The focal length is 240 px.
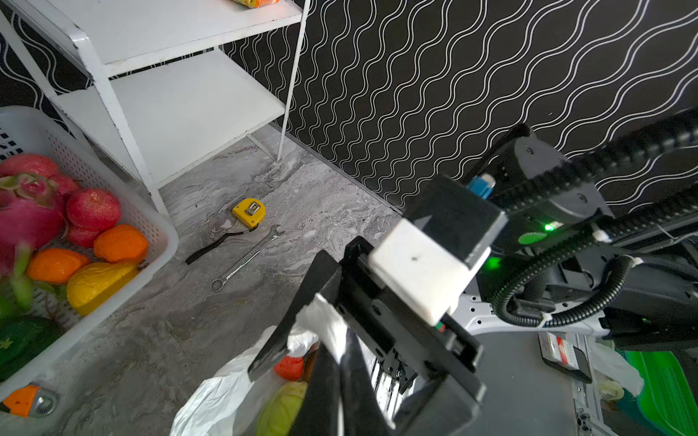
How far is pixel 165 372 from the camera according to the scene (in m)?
0.372

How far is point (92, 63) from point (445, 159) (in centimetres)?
58.2

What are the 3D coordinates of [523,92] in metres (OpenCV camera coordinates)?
(0.314, -0.180, 0.422)

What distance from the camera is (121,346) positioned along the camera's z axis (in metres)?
0.369

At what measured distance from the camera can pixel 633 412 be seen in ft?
3.267

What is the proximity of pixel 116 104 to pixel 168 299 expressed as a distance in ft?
1.037

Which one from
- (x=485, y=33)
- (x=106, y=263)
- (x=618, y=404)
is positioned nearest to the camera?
(x=106, y=263)

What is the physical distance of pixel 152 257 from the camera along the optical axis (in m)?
0.417

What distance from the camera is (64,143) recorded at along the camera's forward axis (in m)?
0.385

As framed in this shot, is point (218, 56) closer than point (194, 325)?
No

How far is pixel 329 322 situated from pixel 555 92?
52.1 cm

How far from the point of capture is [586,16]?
13.16 inches

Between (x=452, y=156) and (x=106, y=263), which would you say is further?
(x=452, y=156)

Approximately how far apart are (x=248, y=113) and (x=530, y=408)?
0.848 m

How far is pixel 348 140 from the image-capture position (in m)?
0.673

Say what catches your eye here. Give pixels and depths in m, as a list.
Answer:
- yellow tape measure (248, 212): 0.519 m
- wrench (247, 258): 0.493 m
- white shelf (189, 105): 0.427 m

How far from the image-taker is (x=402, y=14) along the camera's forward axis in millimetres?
430

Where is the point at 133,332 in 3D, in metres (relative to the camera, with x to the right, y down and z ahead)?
(-0.327, 0.189, 0.381)
